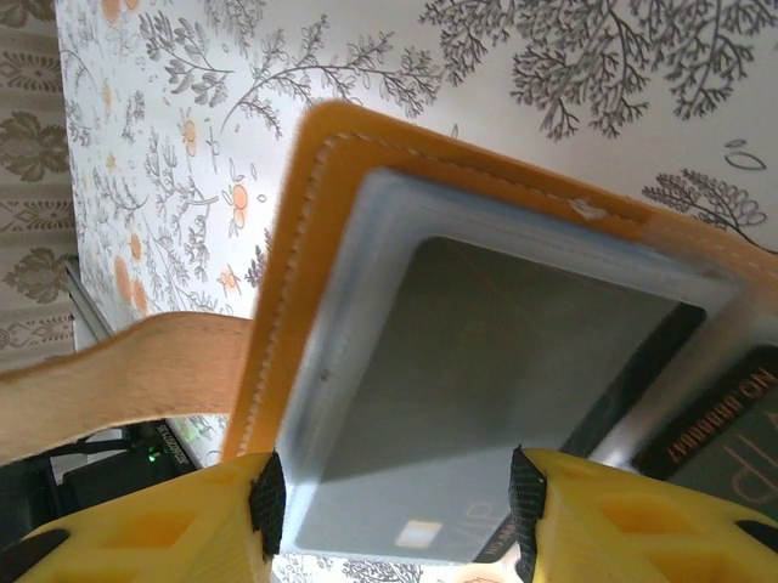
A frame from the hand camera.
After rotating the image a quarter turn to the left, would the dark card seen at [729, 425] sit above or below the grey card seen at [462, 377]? above
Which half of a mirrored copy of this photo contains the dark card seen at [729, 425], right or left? left
